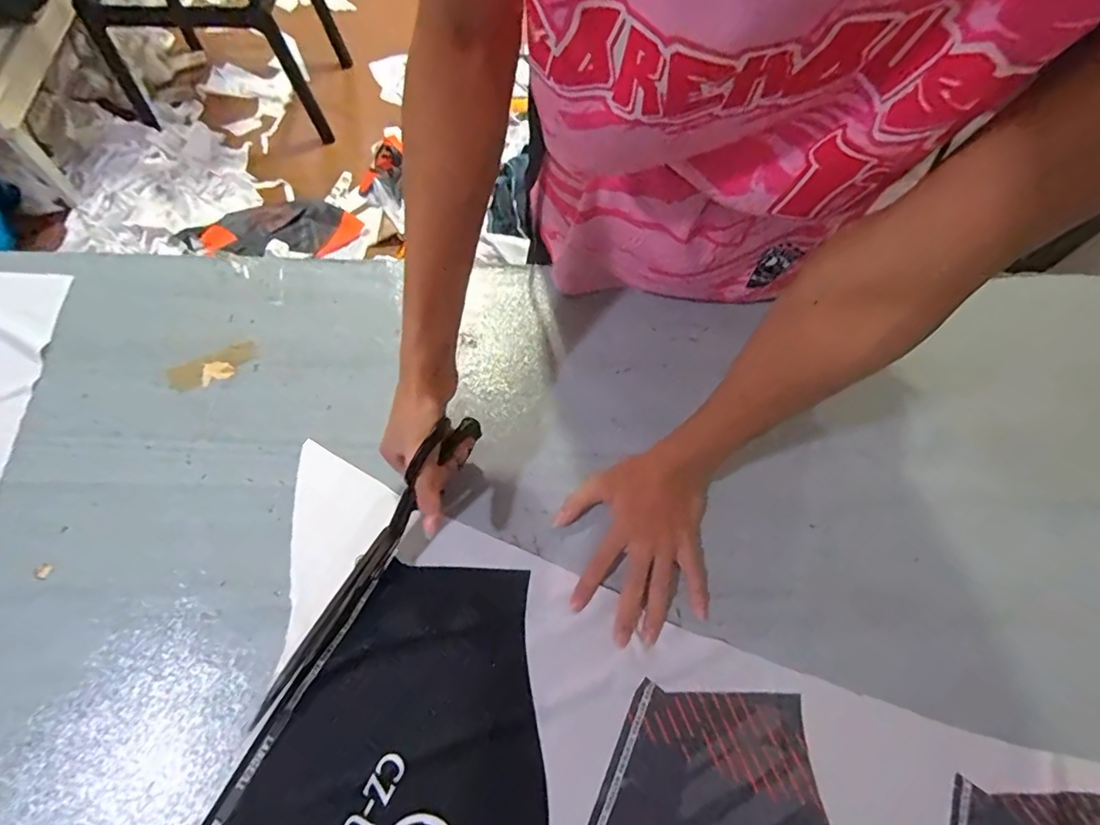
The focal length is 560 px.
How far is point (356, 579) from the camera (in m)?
0.456
